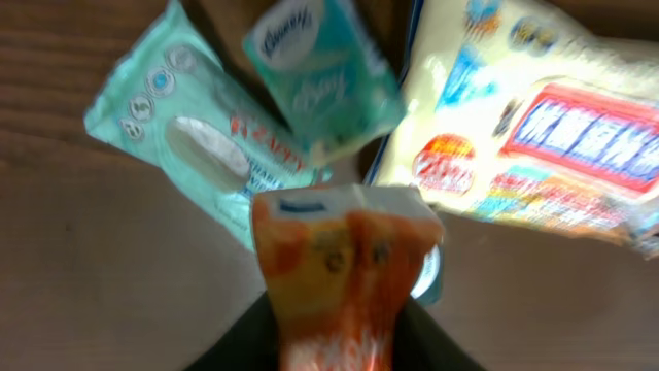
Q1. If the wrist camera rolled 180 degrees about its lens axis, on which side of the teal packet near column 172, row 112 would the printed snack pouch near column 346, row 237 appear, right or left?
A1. Left

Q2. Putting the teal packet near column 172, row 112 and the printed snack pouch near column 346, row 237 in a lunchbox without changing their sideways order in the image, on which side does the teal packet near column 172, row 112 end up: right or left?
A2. Left

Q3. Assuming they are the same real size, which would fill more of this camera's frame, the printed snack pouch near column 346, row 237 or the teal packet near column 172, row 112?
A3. The printed snack pouch

